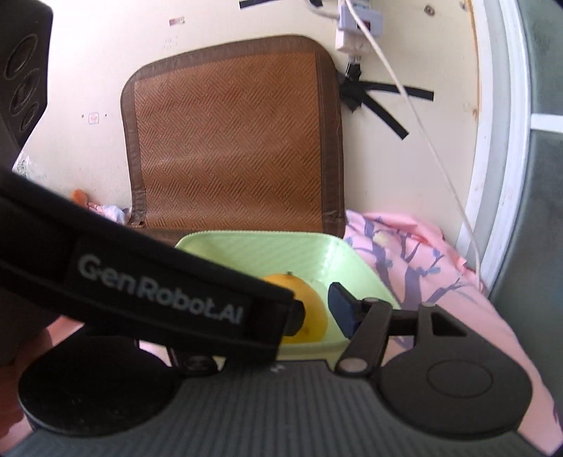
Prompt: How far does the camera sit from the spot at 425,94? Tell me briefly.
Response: Roughly 35.2 cm.

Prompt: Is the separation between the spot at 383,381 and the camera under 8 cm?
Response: Yes.

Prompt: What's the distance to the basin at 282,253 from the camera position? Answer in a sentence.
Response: Its depth is about 29.3 cm.

